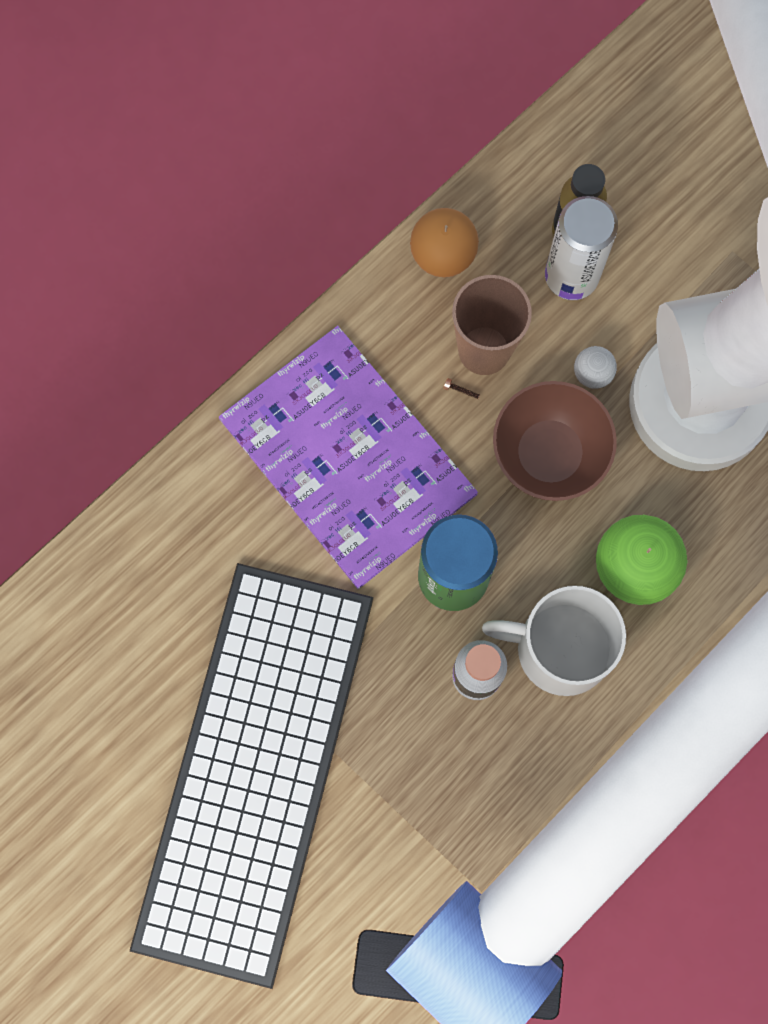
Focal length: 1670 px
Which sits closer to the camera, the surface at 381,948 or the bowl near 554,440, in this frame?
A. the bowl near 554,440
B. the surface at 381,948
B
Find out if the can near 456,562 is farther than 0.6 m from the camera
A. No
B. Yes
B
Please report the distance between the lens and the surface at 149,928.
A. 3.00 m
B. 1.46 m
B
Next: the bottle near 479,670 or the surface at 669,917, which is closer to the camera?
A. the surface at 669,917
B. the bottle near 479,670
B
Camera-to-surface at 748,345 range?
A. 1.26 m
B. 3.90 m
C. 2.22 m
A
